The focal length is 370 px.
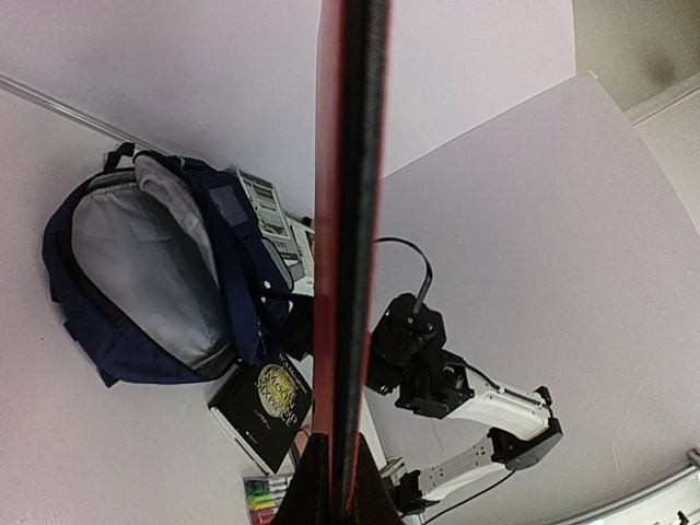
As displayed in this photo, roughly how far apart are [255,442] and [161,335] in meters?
0.227

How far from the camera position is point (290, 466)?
577 mm

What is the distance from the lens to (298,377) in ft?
2.299

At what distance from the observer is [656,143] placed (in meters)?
0.844

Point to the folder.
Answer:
(351, 218)

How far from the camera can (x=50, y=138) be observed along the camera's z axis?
434mm

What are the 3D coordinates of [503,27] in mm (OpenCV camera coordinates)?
(350, -488, 644)

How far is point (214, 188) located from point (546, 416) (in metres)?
0.678

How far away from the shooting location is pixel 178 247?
1.724 feet

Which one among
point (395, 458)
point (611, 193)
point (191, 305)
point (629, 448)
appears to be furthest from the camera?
point (395, 458)

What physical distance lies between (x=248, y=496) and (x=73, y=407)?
0.953ft

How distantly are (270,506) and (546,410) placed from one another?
1.480 ft

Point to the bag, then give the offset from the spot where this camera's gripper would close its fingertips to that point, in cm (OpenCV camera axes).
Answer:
[143,272], offset (-27.4, -2.8, 37.7)

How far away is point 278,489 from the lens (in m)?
0.518

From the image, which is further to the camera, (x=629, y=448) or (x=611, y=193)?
(x=611, y=193)

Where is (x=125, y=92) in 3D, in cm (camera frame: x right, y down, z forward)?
(-37.7, -28.6, 53.5)

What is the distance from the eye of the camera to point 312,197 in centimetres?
105.4

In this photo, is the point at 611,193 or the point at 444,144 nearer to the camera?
the point at 611,193

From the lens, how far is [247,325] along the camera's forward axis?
42.5 centimetres
